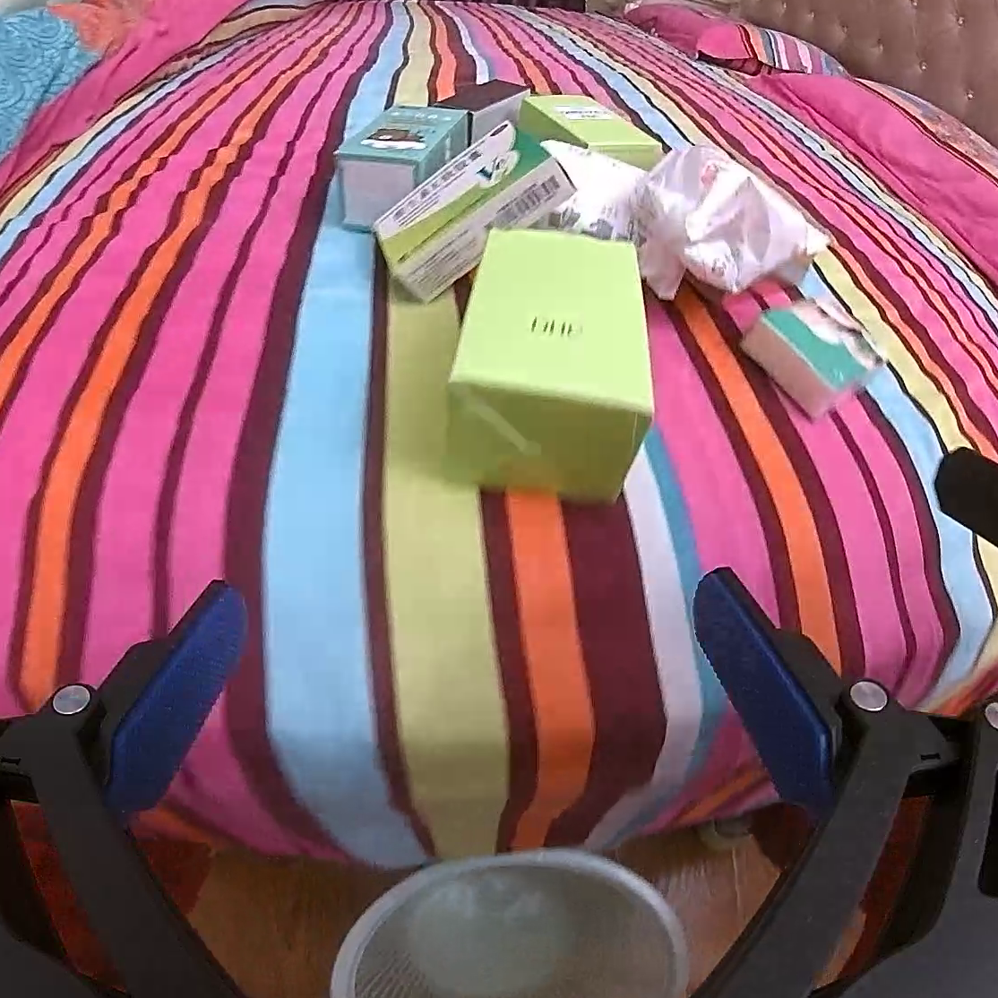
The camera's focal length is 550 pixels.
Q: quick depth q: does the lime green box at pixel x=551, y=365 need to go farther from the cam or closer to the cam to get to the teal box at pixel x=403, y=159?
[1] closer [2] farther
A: [2] farther
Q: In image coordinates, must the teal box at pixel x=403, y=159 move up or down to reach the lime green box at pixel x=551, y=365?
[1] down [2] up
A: [1] down
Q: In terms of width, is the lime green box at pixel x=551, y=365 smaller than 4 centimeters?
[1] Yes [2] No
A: [2] No
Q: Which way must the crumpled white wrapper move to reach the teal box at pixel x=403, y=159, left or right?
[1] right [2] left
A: [2] left
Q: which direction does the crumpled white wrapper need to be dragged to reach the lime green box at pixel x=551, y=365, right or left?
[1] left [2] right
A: [1] left
